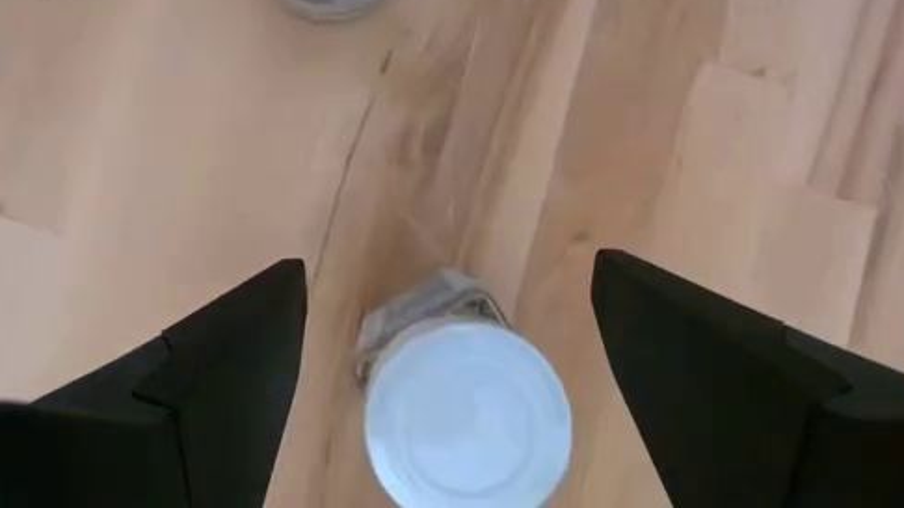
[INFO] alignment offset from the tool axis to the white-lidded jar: right by 0.6 cm, down by 3.7 cm
